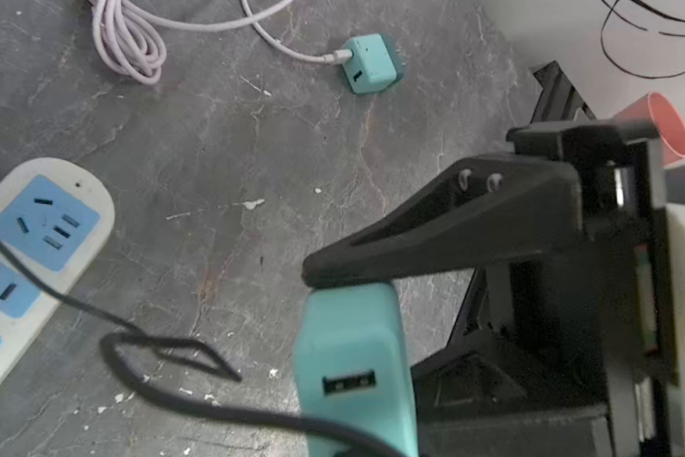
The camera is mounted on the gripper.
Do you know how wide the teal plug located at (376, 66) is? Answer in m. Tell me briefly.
Around 0.049 m across.

